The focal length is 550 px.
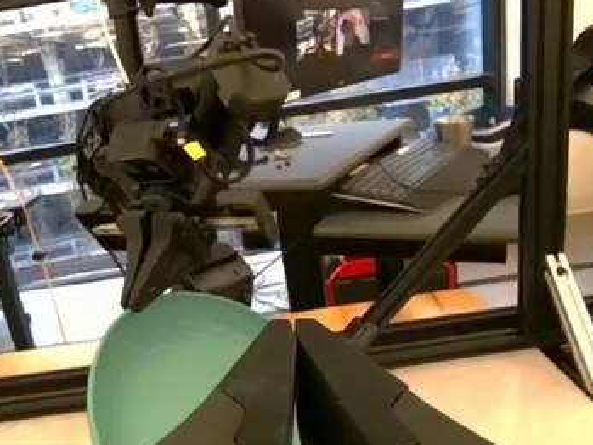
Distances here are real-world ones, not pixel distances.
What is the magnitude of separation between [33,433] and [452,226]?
0.483 meters

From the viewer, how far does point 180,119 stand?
422mm

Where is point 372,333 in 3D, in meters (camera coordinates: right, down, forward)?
(0.080, 0.119, 0.594)

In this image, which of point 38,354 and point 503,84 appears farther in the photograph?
point 503,84

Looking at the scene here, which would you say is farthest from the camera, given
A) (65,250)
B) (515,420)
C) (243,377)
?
(65,250)

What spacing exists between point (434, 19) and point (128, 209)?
10.065 ft

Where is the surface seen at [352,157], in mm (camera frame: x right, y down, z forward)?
(102, -123, 1065)

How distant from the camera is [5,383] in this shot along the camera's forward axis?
61.5 centimetres

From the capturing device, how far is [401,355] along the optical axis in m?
0.603

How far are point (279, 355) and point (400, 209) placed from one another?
0.843 metres

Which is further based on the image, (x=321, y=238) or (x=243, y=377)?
(x=321, y=238)

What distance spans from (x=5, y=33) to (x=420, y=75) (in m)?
2.277

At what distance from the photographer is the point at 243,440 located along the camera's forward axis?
59 millimetres

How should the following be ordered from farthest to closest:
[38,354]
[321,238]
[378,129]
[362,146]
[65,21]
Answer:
[65,21] → [378,129] → [362,146] → [321,238] → [38,354]

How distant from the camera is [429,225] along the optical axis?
850 mm

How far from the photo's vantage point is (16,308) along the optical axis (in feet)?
6.594

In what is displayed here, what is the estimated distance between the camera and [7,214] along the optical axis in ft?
6.238

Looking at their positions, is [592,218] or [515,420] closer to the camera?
[515,420]

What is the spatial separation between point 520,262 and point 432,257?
10.4 centimetres

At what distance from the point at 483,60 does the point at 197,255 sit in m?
3.144

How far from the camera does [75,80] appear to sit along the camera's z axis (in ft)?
9.587

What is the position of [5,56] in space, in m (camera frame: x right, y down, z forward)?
(-1.567, -0.896, 2.840)

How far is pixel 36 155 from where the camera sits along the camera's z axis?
2.985 m
